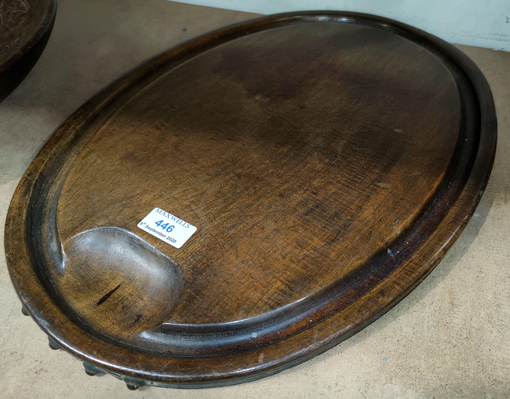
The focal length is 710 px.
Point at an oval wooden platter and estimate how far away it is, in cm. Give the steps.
Location: (258, 194)
Opposite edges: (23, 301), (487, 90)
Size in the image = √((487 - 23)² + (301 - 90)²) = 510 px
Real size ≈ 40.4 cm
Distance = focal length · real size / size in the image = 710 · 40.4 / 510 = 56.2 cm
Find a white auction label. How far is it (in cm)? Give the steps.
Location: (167, 227)
Opposite edges: (143, 218), (191, 236)
Size in the image = √((191 - 143)² + (236 - 218)²) = 51 px
Real size ≈ 3.9 cm
Distance = focal length · real size / size in the image = 710 · 3.9 / 51 = 54.3 cm
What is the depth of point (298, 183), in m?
0.567
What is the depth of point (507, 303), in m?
0.599
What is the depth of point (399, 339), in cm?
58.4
